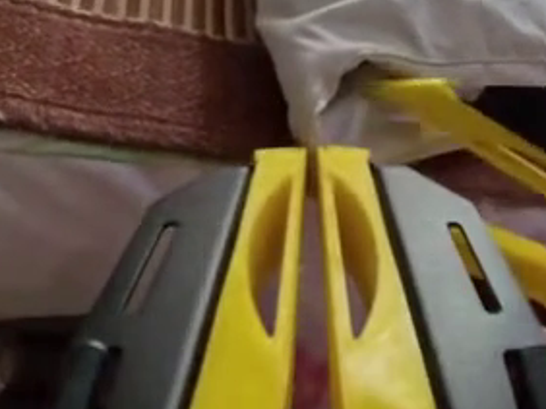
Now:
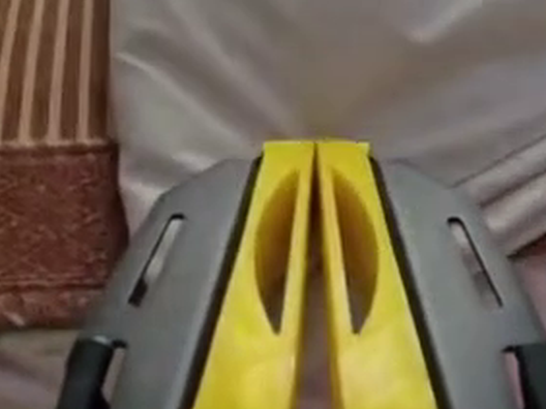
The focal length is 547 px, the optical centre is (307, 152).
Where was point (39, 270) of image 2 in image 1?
[24, 85]
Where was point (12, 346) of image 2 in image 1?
out of view
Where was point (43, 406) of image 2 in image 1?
out of view
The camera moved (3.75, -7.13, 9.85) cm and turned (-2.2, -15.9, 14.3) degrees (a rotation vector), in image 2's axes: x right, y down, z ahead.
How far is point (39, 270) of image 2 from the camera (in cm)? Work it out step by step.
Match in image 1: (24, 85)
Lens distortion: too large to triangulate
Depth by eye ≈ 22.4 cm
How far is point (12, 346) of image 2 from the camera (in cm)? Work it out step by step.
Match in image 1: out of view, so can't triangulate
Depth by eye ≈ 21.9 cm
